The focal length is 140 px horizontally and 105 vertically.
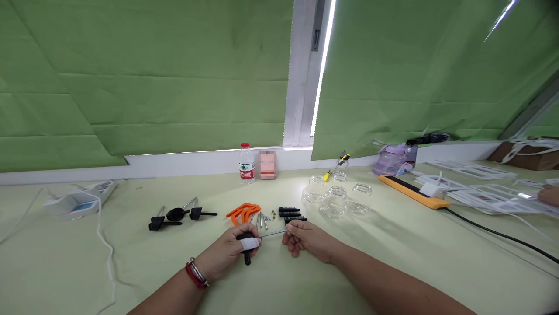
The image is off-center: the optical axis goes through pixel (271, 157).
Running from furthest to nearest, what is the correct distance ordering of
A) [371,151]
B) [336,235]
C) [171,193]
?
[371,151] > [171,193] > [336,235]

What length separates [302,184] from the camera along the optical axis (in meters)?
0.589

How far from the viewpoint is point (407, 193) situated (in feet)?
1.712

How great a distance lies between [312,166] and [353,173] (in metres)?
0.203

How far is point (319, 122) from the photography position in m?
0.613

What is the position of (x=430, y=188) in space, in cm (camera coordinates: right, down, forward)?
(54.1, 13.9, 47.4)

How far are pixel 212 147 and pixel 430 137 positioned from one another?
120.7cm

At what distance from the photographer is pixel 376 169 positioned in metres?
0.696

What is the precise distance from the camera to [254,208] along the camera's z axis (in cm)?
43.7

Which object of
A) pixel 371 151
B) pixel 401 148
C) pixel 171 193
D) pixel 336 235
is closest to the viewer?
pixel 336 235

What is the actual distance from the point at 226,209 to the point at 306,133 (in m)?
0.575

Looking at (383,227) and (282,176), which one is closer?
(383,227)

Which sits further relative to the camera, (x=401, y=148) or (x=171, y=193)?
(x=401, y=148)

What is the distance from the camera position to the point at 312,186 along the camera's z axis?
1.858 ft

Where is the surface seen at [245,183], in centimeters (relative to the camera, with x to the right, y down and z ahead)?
(-11.0, 15.1, 60.0)

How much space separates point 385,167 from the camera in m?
0.667

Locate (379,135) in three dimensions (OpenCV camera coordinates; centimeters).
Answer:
(55.5, -15.0, 71.7)

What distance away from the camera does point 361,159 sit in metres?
0.787

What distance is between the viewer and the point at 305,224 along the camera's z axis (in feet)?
1.039

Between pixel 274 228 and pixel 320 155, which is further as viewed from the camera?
pixel 320 155

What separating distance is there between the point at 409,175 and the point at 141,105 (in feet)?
3.929

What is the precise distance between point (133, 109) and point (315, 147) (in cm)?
74.3

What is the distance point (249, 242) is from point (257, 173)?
38.0cm
